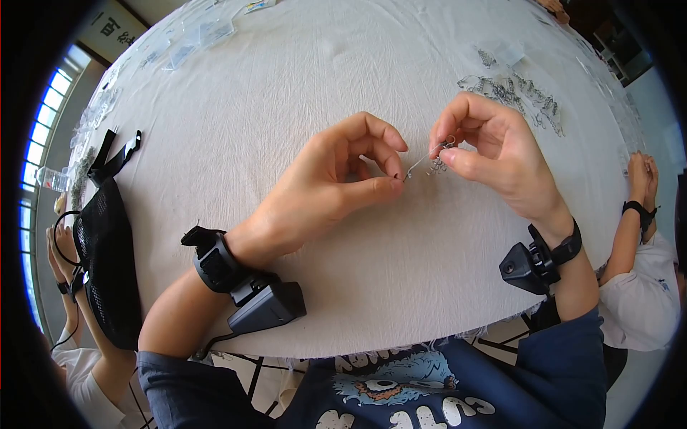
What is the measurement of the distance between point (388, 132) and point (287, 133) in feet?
0.35

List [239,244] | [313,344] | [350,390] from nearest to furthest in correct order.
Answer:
[239,244] → [313,344] → [350,390]

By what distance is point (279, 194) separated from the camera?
0.13m

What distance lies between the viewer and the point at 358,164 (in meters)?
0.18

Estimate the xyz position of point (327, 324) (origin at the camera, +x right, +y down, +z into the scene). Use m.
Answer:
(-0.027, 0.090, 0.180)

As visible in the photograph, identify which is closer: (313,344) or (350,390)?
(313,344)

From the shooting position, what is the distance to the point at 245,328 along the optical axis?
0.477ft

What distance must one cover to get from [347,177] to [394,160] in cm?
4.7

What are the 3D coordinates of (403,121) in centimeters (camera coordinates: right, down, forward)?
(4.7, -10.2, 20.0)

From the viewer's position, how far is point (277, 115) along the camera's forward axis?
7.88 inches

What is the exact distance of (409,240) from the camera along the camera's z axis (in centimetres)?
18.8

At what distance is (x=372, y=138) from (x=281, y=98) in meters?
0.13

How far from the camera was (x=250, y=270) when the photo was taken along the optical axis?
14.7 centimetres

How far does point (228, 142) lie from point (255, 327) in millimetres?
187

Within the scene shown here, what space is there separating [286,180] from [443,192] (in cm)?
13.9

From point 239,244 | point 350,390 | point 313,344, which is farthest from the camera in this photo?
point 350,390

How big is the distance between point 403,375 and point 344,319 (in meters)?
0.19

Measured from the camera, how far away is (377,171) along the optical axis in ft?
0.60

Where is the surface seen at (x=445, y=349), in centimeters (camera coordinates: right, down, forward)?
(13.0, 18.7, 26.9)

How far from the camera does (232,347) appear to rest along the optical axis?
175 mm

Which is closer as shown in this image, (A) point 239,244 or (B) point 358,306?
(A) point 239,244

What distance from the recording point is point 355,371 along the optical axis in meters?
0.30
